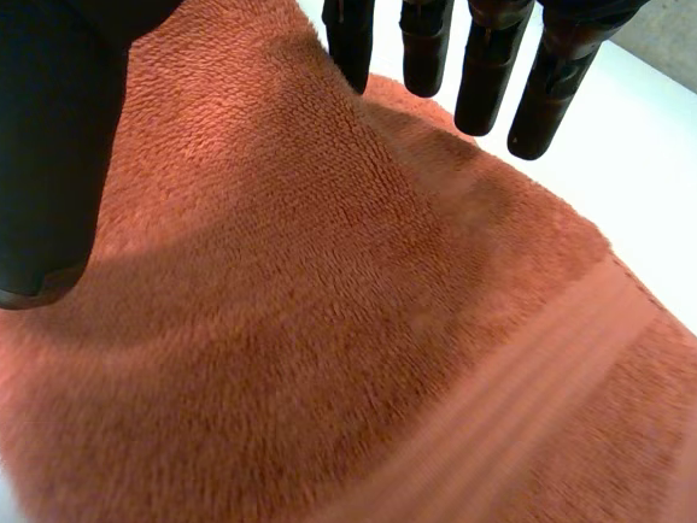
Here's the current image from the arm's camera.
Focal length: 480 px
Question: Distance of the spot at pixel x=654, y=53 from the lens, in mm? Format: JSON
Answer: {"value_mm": 594}

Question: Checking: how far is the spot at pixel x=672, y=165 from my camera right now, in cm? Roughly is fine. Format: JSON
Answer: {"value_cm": 37}

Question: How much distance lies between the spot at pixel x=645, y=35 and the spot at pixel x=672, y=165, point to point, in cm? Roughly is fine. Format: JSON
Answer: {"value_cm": 33}

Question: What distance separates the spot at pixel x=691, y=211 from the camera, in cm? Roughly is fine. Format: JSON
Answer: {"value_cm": 32}

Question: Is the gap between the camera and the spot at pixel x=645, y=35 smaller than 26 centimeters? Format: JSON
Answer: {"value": false}

